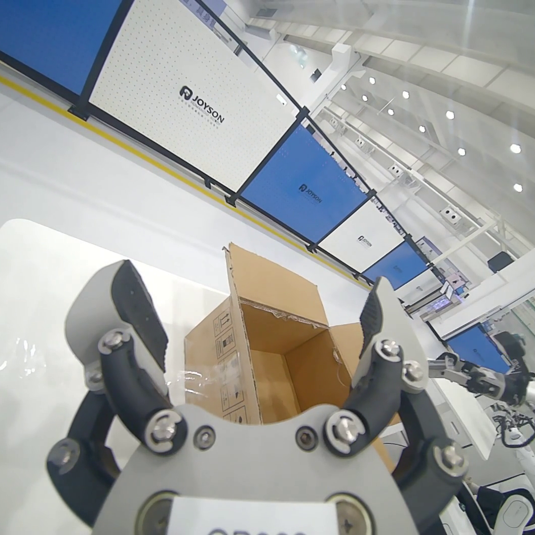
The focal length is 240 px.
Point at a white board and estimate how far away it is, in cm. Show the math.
Location: (170, 78)
Edge pixels: (115, 39), (278, 139)
Size in the image = sqrt((278 - 115)^2 + (139 - 39)^2) = 191 px
True size: about 144.8 cm
Depth = focal length * true size / size in the image = 240 * 144.8 / 191 = 181.9 cm
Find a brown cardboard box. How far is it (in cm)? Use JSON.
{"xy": [267, 357], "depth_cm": 61.6}
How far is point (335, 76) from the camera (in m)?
5.76
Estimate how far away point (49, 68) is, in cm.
155.9
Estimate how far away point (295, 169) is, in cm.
259.4
